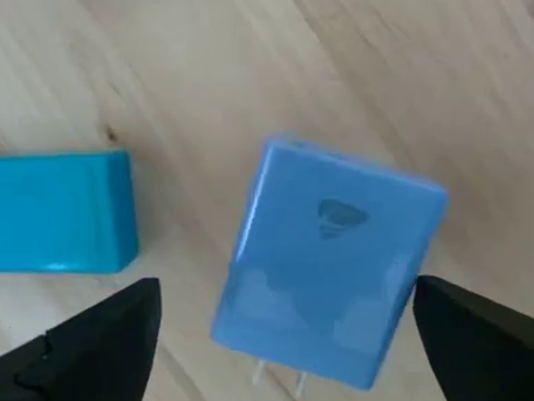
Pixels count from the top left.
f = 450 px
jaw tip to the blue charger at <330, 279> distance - 1.1 centimetres.
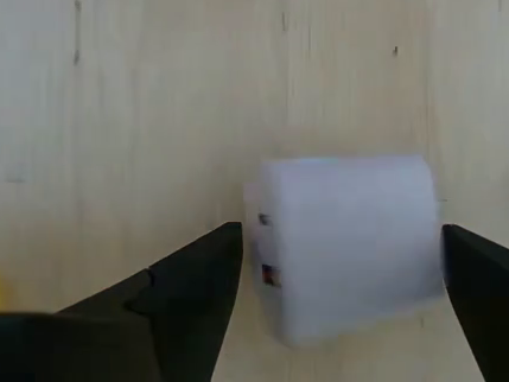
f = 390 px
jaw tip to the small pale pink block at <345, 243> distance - 1.5 centimetres.
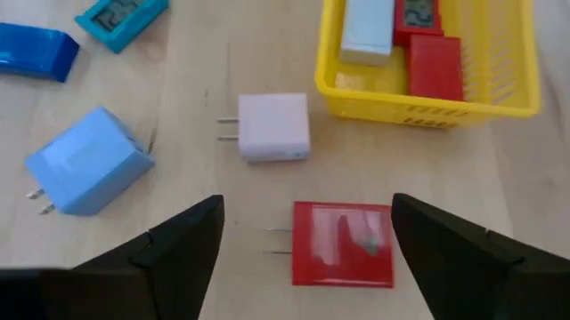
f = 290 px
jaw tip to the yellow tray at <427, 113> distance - 10.4 centimetres.
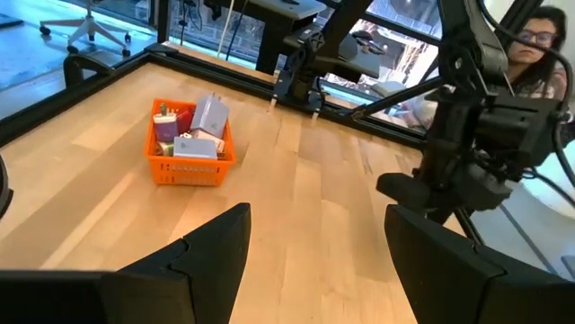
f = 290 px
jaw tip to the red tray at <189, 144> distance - 32.0 centimetres.
